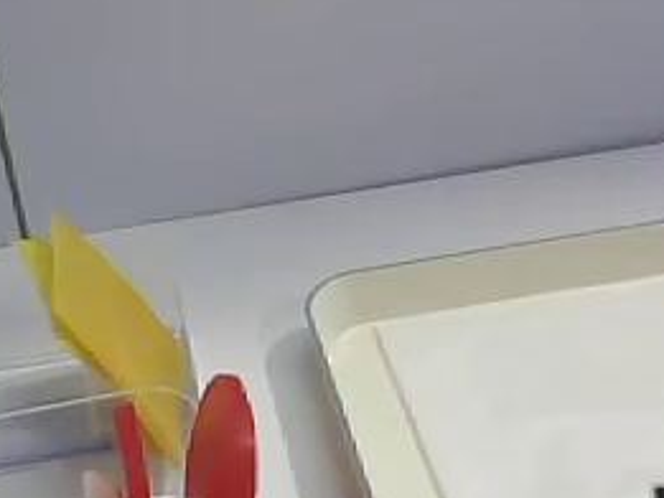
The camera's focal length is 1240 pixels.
Can you tell if the tomato slices near (x=192, y=489) is closer to the camera than the spot at (x=242, y=85)? Answer yes or no.
Answer:
Yes
Can you tell if the spot at (x=24, y=123) is closer to the camera than the spot at (x=293, y=425)? Answer yes or no.
Answer:
No
Can you tell if the spot at (x=474, y=199) is closer to the camera than the spot at (x=367, y=336)? Answer yes or no.
Answer:
No
